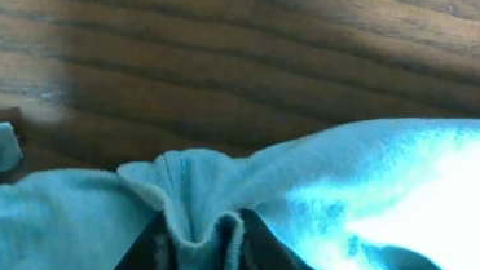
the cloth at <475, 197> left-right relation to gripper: right
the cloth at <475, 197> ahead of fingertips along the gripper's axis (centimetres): 3.7
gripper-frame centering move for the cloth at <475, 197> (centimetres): 9.0 right, 2.2 down
